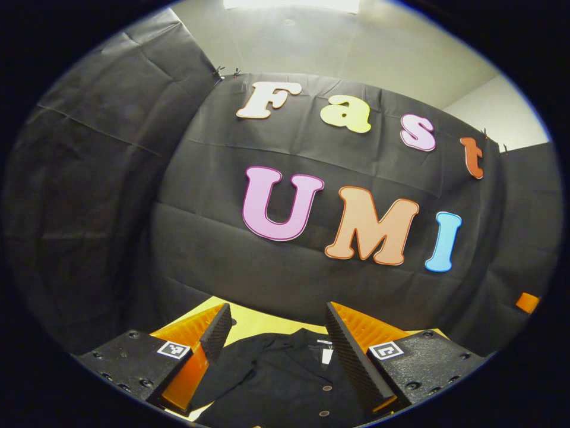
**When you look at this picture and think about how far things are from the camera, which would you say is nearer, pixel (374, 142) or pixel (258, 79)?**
Pixel (374, 142)

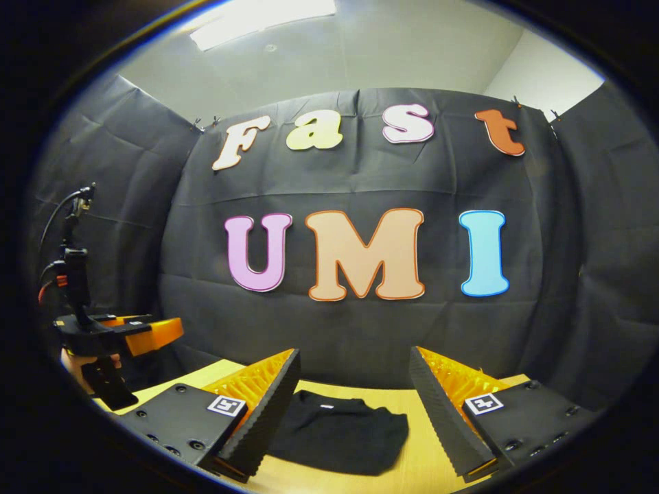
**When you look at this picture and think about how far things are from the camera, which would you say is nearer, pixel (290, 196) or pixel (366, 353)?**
Pixel (366, 353)

